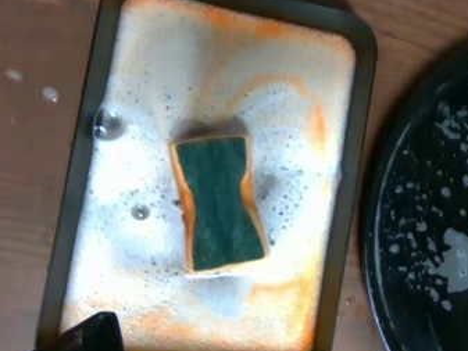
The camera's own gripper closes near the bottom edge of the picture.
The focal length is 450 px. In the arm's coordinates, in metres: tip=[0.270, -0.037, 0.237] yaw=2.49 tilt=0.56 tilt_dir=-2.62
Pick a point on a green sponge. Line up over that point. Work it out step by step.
Green sponge: at (220, 201)
Going straight down, the gripper lands at: (225, 244)
Gap right in the image ≈ -0.005 m
Gap up in the image ≈ 0.028 m
Image right, in the arm's axes = (cos(yaw), sin(yaw)) = (cos(2.49), sin(2.49)) = (-0.795, 0.606)
Image up, in the arm's axes = (-sin(yaw), cos(yaw)) = (-0.606, -0.795)
Move = gap right × image right + gap up × image up = -0.005 × (-0.795, 0.606) + 0.028 × (-0.606, -0.795) = (-0.013, -0.025) m
New position = tip + move = (0.270, -0.037) + (-0.013, -0.025) = (0.257, -0.062) m
Distance to move = √((-0.013)² + (-0.025)²) = 0.028 m
Lined up before moving (within 0.02 m)? 0.028 ≥ 0.02, so no
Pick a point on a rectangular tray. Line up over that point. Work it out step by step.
Rectangular tray: at (360, 136)
Going straight down, the gripper lands at: (225, 244)
Gap right in the image ≈ 0.102 m
Gap up in the image ≈ 0.079 m
Image right, in the arm's axes = (cos(yaw), sin(yaw)) = (cos(2.49), sin(2.49)) = (-0.795, 0.606)
Image up, in the arm's axes = (-sin(yaw), cos(yaw)) = (-0.606, -0.795)
Move = gap right × image right + gap up × image up = 0.102 × (-0.795, 0.606) + 0.079 × (-0.606, -0.795) = (-0.129, -0.001) m
New position = tip + move = (0.270, -0.037) + (-0.129, -0.001) = (0.141, -0.038) m
Distance to move = √((-0.129)² + (-0.001)²) = 0.129 m
Lined up before moving (within 0.02 m)? 0.129 ≥ 0.02, so no
